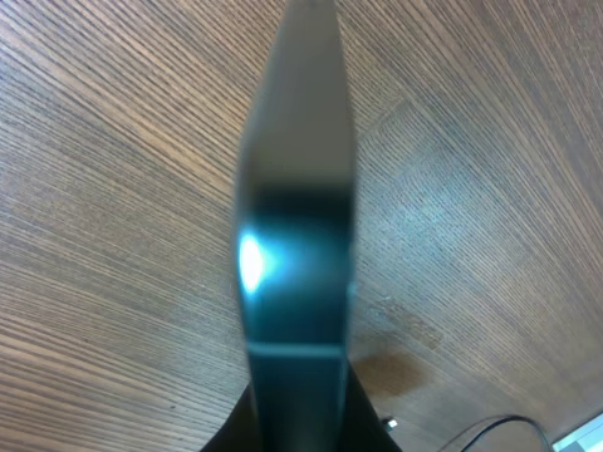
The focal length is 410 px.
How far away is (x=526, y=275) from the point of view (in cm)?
30.7

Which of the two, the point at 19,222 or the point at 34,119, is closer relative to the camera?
the point at 34,119

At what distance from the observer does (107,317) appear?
0.23 meters

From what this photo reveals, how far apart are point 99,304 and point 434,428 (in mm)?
344

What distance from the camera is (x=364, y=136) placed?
210mm

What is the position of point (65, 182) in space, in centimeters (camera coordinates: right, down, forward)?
(-10.7, -2.0, 18.5)

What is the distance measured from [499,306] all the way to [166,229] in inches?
10.18

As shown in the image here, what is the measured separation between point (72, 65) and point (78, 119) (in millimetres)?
22

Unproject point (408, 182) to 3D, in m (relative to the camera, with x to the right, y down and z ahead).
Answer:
(0.061, -0.025, 0.232)

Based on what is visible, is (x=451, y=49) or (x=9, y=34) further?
(x=451, y=49)

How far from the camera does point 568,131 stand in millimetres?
241

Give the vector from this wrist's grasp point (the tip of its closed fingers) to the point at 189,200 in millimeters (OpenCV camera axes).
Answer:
(-56, -47, 110)

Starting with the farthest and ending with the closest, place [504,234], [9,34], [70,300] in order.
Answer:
1. [504,234]
2. [70,300]
3. [9,34]

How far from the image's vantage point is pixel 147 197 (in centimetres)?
19.8

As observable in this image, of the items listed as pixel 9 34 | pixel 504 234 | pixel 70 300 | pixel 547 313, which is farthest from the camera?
pixel 547 313

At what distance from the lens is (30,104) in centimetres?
16.5

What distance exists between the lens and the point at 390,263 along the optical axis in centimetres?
26.3

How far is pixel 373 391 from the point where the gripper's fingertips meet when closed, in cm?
27.2

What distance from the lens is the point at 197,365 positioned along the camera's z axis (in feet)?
0.89

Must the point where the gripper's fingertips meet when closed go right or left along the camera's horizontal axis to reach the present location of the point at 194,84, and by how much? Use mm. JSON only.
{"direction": "left", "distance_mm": 46}

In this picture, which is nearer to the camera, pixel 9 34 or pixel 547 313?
pixel 9 34

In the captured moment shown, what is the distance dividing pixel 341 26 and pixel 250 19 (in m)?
0.04

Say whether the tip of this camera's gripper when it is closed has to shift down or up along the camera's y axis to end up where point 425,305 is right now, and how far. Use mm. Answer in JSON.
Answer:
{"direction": "down", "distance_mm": 24}

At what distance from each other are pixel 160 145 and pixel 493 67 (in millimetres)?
169

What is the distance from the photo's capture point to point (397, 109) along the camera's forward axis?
0.21 metres

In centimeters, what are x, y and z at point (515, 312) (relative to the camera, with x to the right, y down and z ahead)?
(17.5, 7.0, 32.9)

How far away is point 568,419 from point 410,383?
0.28m
